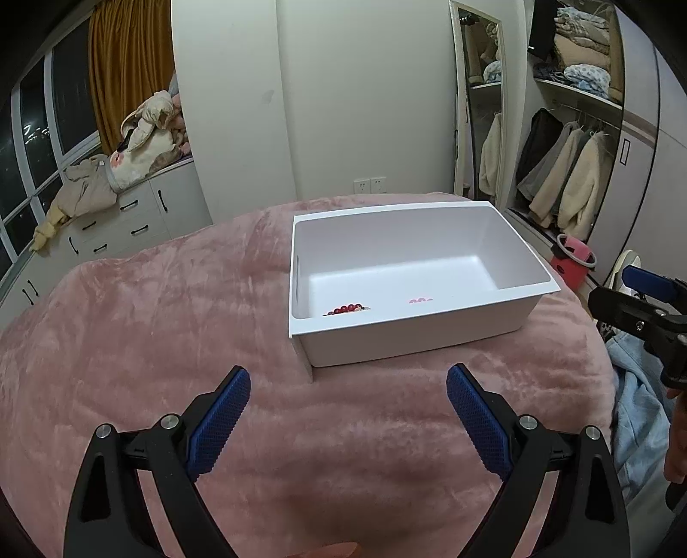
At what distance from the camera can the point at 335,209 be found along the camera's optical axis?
52.1 cm

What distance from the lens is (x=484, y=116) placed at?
1499mm

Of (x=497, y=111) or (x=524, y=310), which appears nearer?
(x=524, y=310)

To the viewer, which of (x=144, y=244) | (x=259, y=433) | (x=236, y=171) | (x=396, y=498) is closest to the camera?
(x=396, y=498)

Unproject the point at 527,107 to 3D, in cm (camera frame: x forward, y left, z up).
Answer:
(99.0, -108.7, 113.1)

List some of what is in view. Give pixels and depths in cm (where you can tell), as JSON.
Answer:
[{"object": "white plastic bin", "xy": [429, 335], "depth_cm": 26.3}, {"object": "dark red bead bracelet", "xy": [347, 309]}, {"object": "pink blanket", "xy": [171, 343], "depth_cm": 31.2}, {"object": "pink bead bracelet", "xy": [420, 300]}]

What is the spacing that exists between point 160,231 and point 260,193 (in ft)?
2.453

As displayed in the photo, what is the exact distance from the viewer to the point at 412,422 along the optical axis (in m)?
0.242

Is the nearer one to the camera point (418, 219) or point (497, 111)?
point (418, 219)

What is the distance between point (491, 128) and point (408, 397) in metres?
2.008

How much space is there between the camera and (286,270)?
1.309ft

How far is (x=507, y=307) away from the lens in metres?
0.248

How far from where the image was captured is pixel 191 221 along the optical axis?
1.243m

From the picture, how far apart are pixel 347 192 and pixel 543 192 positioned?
115.2 cm

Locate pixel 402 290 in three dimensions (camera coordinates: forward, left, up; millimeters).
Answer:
(365, -79, 8)

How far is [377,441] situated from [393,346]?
0.329 feet

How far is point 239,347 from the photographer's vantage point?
311 millimetres

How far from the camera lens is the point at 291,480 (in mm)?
204
